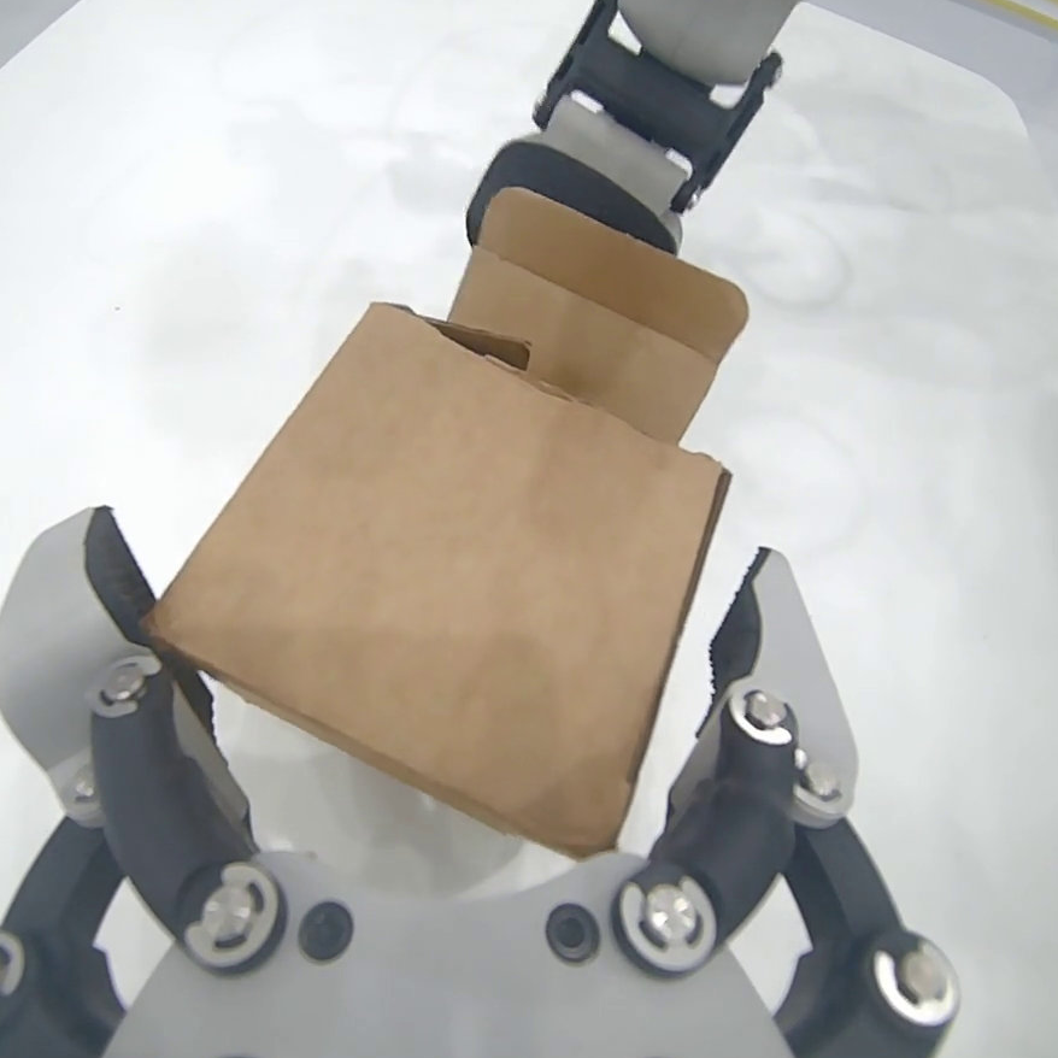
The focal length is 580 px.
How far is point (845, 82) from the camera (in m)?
0.357
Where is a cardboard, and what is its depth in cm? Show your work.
Position in the image: (451, 570)
Edges: (268, 446), (689, 601)
Size in pixels = √((689 - 268)² + (601 - 446)²) = 449 px
True size ≈ 8.4 cm
Depth = focal length · true size / size in pixels = 580 · 8.4 / 449 = 10.9 cm
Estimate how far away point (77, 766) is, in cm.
7.8
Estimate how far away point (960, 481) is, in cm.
23.4
